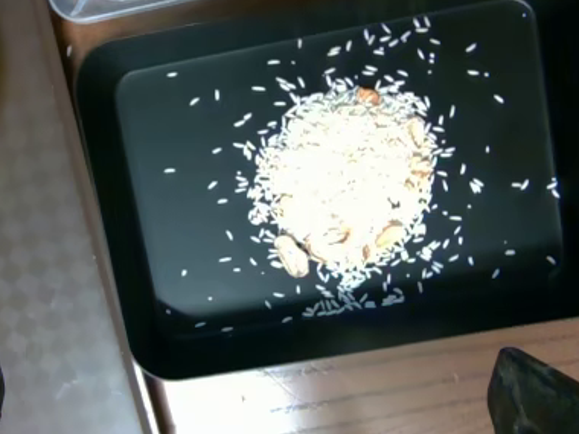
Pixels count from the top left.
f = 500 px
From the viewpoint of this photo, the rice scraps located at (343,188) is 29.7 centimetres away.
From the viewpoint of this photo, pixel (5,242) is 29.0 centimetres away.
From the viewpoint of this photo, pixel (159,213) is 29.5 centimetres away.
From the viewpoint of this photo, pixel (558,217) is 31.0 centimetres away.
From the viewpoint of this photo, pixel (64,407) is 30.5 centimetres away.
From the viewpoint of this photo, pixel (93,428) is 30.8 centimetres away.
